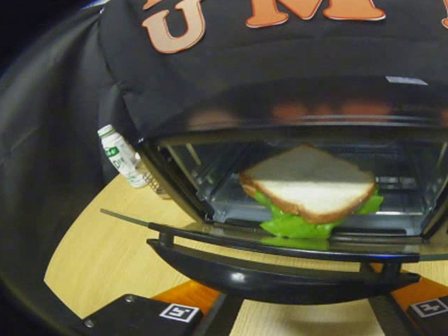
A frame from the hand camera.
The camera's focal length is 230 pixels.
Q: how far away is point (357, 237) from the camera in this shot
[1] 7.0 centimeters [2] 4.0 centimeters [3] 21.3 centimeters [4] 12.2 centimeters
A: 3
Q: What's the depth of the white bottle at (120, 155) in this frame?
[1] 49.5 centimeters [2] 141.6 centimeters [3] 70.3 centimeters [4] 99.8 centimeters
A: 1
Q: which is deeper point (445, 170) or point (146, 314)
[1] point (445, 170) [2] point (146, 314)
A: 1
Q: From this vantage point, how far off is point (234, 153)?
[1] 8.3 centimeters [2] 16.9 centimeters [3] 34.1 centimeters
A: 3
Q: What's the distance to point (138, 241) from the camera position?
[1] 41.6 centimeters [2] 85.5 centimeters
A: 1
